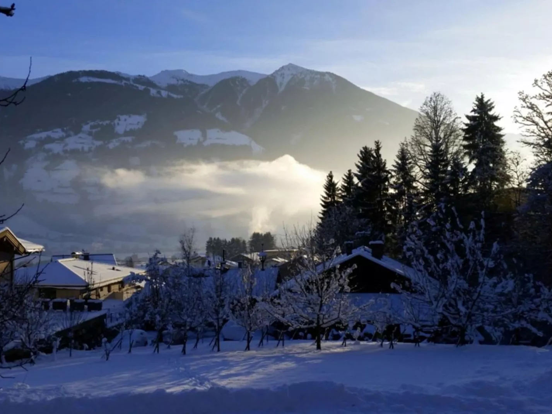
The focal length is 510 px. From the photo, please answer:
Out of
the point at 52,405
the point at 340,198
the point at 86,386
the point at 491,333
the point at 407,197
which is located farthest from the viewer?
the point at 340,198

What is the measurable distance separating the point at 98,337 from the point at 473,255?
781 inches

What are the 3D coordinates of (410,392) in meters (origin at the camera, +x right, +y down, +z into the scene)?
(2.37, 3.27, 9.02)

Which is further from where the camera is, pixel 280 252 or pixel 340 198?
pixel 340 198

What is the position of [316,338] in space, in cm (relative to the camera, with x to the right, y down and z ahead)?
(139, 450, 1743)

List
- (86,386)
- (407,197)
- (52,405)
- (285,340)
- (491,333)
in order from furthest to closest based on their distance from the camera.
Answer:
(407,197), (285,340), (491,333), (86,386), (52,405)

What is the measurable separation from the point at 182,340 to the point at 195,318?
485 cm

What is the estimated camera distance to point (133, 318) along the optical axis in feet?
91.4

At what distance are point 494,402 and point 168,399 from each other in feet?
18.5

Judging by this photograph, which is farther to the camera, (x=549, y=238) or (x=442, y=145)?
(x=442, y=145)

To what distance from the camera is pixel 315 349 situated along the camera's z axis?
54.8ft

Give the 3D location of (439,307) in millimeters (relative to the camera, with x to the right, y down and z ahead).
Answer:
(5001, 3066, 15691)

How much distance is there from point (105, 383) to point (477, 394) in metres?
7.80

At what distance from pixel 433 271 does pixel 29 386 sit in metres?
12.5

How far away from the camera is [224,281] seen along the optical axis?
2038 cm

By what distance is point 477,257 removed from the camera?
16.3 metres

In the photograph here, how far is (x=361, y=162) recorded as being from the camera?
46820 mm

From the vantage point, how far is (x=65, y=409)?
8.72m

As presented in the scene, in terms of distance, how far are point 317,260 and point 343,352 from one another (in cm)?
367

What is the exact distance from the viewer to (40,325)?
62.2ft

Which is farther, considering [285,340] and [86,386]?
[285,340]

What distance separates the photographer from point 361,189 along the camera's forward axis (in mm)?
44058

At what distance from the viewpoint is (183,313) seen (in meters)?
20.4
